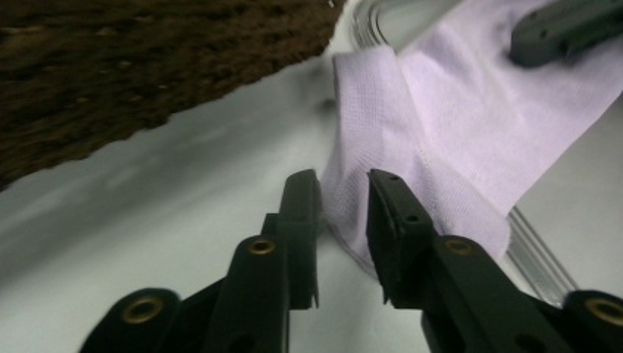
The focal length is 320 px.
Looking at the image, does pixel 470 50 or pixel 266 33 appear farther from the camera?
pixel 470 50

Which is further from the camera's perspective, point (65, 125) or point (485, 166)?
point (485, 166)

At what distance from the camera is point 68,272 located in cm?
9.8

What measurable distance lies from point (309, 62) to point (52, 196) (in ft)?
0.36

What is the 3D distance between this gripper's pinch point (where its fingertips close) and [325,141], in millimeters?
30

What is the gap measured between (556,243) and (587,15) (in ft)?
0.33

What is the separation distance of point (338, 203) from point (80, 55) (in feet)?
0.27

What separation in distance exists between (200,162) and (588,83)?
0.582 ft

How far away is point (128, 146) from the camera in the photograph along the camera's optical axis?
0.377ft

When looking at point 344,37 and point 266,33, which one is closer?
point 266,33

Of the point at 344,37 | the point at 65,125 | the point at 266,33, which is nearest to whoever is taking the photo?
the point at 65,125

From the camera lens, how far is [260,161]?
0.409 feet

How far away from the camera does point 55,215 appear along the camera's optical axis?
0.335 ft

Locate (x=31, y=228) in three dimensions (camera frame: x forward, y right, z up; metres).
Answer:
(0.099, -0.088, -0.016)

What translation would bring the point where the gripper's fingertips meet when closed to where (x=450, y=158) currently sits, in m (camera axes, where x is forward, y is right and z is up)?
(0.010, 0.044, 0.015)

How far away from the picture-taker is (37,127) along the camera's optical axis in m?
0.09

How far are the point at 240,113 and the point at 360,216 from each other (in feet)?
0.21

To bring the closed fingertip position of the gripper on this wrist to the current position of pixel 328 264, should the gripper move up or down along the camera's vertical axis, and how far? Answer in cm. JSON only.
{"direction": "down", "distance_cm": 2.4}

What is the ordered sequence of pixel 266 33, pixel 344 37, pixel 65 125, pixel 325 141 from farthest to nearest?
pixel 344 37
pixel 325 141
pixel 266 33
pixel 65 125

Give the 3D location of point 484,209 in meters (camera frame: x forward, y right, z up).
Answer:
(0.106, 0.057, -0.011)

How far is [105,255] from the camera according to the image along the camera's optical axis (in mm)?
102

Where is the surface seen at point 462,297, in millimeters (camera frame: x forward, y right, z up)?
(54, 25, -20)

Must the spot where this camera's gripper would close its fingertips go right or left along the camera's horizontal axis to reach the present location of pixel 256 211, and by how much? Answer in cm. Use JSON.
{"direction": "left", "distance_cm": 3.0}

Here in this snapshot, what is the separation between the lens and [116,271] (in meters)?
0.10

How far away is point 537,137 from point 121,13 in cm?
16.7

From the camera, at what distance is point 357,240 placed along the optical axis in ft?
0.34

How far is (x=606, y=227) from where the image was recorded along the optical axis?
0.15 m
